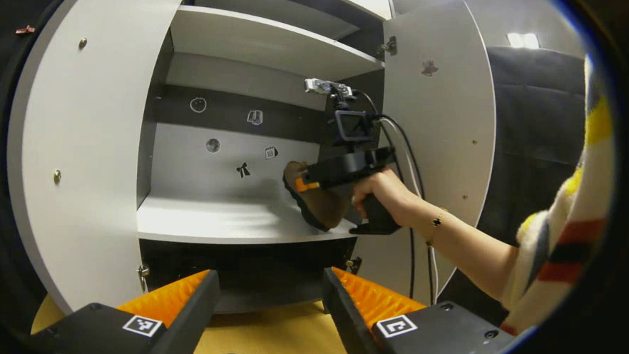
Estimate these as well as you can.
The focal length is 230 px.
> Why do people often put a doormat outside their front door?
It lets people wipe dirt and water off their shoes before they come inside.
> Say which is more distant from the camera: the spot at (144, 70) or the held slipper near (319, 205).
held slipper near (319, 205)
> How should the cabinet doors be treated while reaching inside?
Keep them open and avoid bumping them.
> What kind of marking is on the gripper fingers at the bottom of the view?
Each finger has a square black-and-white marker on it.
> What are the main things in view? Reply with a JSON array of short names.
["cabinet", "cabinet doors", "shelves", "brown shoe", "hand-held gripper", "person's arm", "cables", "stickers", "gripper fingers"]
